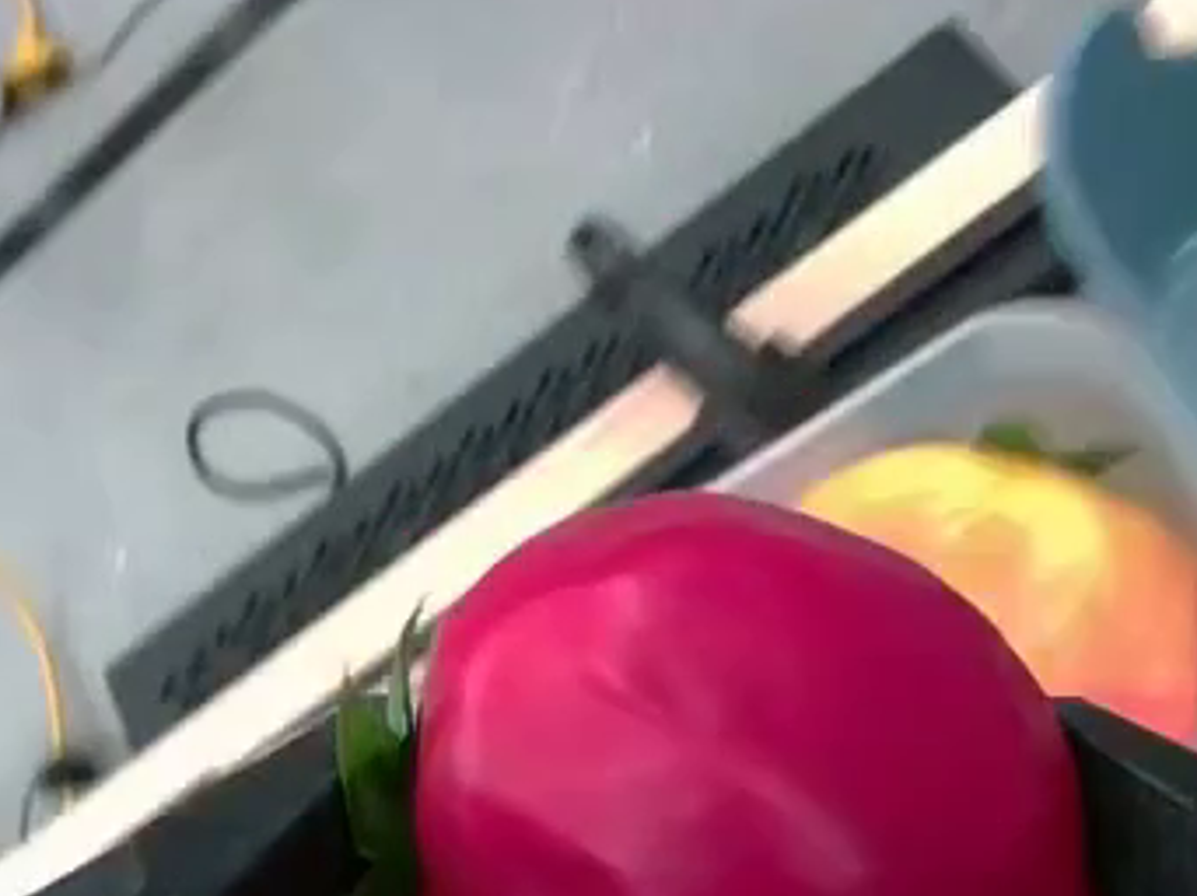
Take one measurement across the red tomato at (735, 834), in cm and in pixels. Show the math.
Physical size ≈ 5.2 cm
Edges: (414, 834), (1079, 834)
Size in the image = 1079 − 414 = 665 px
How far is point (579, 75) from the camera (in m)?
1.275
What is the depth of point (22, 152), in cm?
156.7
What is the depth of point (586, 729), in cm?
7.9
